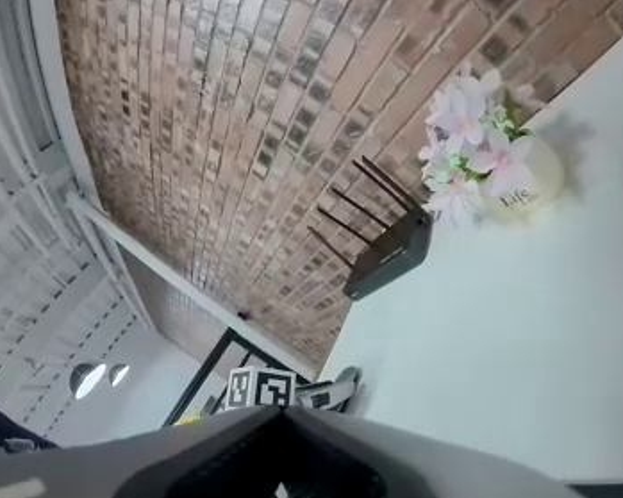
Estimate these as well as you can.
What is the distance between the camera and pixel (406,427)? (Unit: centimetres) The camera is 28.2 cm from pixel (406,427).
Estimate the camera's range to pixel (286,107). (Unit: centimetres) Looks like 68.3 cm.
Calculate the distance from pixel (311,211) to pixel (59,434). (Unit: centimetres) The distance is about 505.4 cm.
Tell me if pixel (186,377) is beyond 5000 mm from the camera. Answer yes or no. No.
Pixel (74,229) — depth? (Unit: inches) It's 77.9 in away.
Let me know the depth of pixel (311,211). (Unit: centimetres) Somewhere near 91.0 cm.
